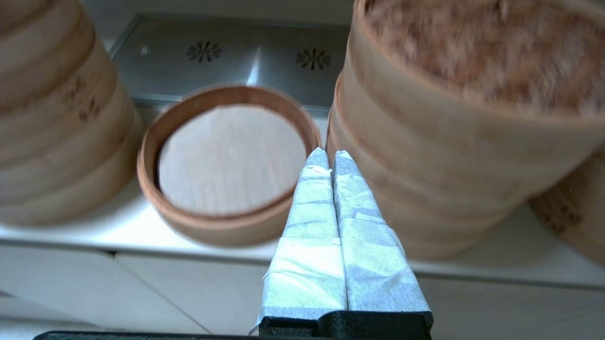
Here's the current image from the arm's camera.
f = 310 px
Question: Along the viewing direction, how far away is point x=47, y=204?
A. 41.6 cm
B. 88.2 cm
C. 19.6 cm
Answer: A

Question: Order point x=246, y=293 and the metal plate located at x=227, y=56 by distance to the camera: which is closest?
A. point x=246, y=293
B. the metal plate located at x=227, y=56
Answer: A

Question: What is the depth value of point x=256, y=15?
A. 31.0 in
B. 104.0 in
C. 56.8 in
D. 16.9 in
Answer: A

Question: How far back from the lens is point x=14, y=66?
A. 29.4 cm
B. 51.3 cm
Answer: A

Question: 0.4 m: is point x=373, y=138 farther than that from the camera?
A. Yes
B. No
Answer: B

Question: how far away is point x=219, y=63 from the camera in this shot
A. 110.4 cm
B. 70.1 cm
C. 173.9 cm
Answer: B

